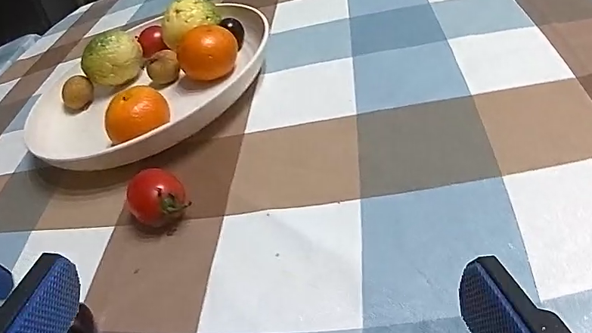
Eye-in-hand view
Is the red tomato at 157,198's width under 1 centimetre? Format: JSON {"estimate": false}
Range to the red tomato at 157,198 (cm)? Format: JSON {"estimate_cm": 21.6}
